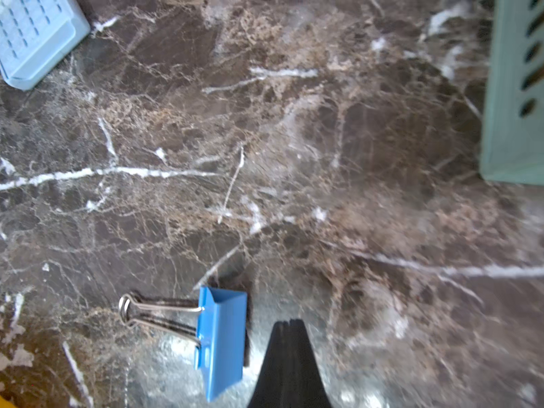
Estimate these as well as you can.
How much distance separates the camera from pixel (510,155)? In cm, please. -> about 10 centimeters
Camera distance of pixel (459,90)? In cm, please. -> about 13 centimeters
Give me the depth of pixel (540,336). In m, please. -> about 0.11 meters
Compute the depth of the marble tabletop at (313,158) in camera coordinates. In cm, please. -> about 15 centimeters
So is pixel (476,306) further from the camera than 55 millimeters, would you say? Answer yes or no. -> yes
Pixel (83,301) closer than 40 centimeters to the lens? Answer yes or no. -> yes
